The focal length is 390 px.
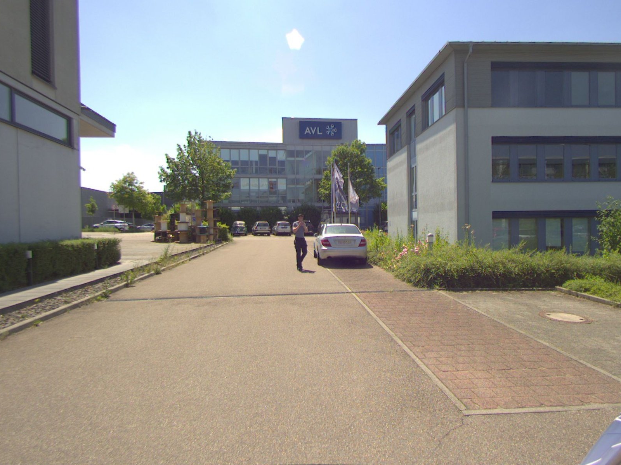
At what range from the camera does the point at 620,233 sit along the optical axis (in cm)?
1137

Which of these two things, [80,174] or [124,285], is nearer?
[124,285]

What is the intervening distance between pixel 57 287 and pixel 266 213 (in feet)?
126

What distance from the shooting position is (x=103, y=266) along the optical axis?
37.9 feet

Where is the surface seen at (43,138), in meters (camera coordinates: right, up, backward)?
(-7.46, 2.55, -10.92)

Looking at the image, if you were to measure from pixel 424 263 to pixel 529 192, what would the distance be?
35.3 ft

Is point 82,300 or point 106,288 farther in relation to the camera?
point 106,288

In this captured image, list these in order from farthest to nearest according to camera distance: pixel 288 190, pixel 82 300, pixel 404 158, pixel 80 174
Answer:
1. pixel 288 190
2. pixel 404 158
3. pixel 80 174
4. pixel 82 300

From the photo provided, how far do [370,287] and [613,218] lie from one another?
28.1ft

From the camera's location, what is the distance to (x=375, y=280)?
9.72 m

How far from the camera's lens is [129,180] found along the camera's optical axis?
44.8 metres

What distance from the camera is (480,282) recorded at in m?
9.02

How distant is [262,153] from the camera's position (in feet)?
169

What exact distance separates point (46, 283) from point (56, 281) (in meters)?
0.26

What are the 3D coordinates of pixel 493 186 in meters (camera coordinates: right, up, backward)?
(8.02, 1.95, -16.72)

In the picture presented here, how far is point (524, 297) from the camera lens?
7.64 m

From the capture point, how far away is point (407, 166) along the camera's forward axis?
80.2 feet

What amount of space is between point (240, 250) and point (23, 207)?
1178 centimetres

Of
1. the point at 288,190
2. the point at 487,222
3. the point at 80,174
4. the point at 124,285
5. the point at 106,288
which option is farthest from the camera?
the point at 288,190

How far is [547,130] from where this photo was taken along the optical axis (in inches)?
659

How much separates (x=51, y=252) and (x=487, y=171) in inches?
632

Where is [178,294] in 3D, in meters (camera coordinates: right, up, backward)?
(-2.79, -1.26, -8.26)

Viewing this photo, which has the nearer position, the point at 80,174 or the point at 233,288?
the point at 233,288
